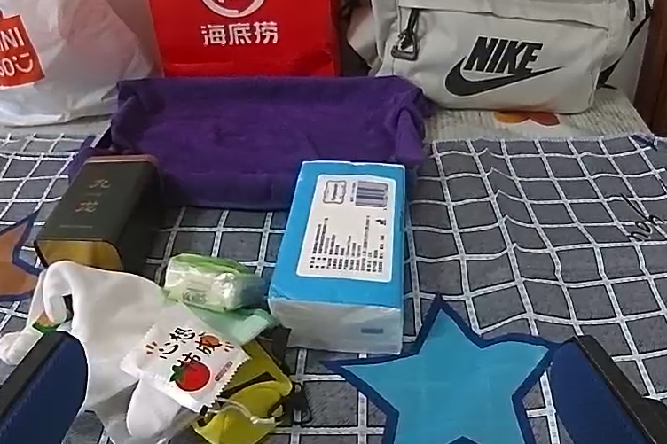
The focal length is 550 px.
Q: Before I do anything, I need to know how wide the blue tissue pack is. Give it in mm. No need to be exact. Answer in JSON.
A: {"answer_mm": 88}
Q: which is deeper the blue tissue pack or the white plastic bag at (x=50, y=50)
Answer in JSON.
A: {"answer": "white plastic bag"}
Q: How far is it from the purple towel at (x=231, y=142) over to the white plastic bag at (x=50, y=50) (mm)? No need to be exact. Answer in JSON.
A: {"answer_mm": 248}
